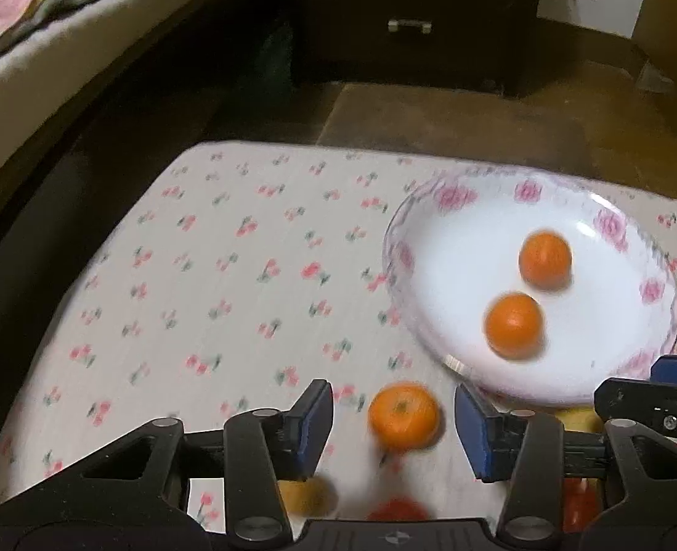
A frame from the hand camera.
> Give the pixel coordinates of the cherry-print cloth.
(x=201, y=302)
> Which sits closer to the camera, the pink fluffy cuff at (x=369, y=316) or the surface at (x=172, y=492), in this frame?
No pink fluffy cuff in view, so I can't say.
